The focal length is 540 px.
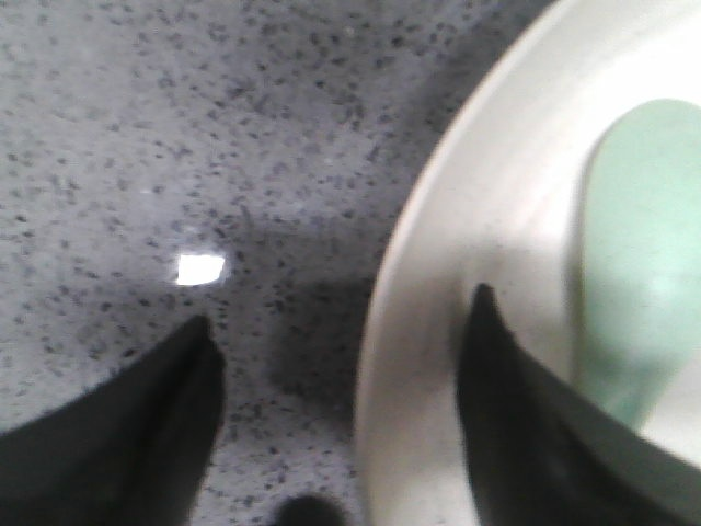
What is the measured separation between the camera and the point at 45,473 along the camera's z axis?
64mm

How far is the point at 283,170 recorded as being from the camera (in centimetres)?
13.3

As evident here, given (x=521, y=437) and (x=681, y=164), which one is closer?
(x=521, y=437)

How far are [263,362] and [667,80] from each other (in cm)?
11.6

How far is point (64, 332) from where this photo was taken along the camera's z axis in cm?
13.8

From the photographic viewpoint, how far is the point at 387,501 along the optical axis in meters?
0.115

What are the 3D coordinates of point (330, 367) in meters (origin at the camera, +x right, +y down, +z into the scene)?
(-0.005, 0.033, 0.138)

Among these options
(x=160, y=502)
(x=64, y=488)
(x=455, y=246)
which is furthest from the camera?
(x=455, y=246)

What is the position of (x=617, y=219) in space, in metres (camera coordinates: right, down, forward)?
(0.061, -0.004, 0.124)

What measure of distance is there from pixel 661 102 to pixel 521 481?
0.089 metres

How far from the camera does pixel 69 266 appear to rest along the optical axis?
0.136 meters

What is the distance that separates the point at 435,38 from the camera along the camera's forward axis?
5.12 inches

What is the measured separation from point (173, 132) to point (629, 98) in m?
0.106

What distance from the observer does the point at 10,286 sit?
0.448 feet

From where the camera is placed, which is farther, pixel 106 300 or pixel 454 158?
pixel 106 300

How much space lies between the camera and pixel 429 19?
130mm

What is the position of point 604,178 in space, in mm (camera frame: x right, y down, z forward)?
(58, -14, 123)

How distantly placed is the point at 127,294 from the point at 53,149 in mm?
40

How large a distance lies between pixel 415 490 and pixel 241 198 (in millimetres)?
80

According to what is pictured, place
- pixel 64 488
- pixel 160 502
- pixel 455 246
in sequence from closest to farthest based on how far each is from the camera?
pixel 64 488 → pixel 160 502 → pixel 455 246

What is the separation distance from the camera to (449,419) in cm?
12.8

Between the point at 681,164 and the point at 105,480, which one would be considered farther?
the point at 681,164

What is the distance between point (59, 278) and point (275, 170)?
0.061 meters
